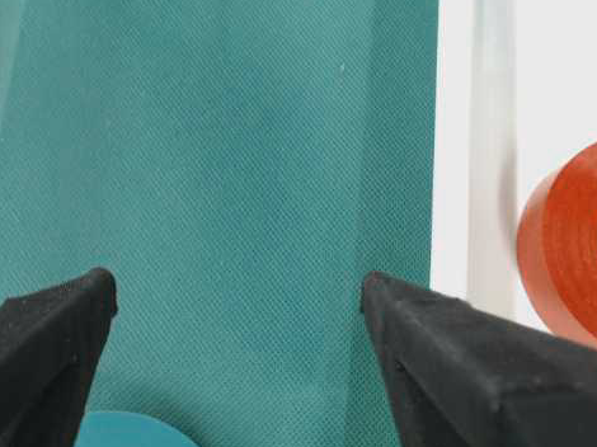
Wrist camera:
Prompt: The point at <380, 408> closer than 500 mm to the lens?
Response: yes

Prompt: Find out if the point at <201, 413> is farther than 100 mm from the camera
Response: yes

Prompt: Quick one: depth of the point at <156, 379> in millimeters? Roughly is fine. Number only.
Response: 248

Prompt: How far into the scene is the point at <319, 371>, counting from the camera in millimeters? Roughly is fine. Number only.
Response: 256

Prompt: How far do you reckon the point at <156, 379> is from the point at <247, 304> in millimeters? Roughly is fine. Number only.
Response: 36

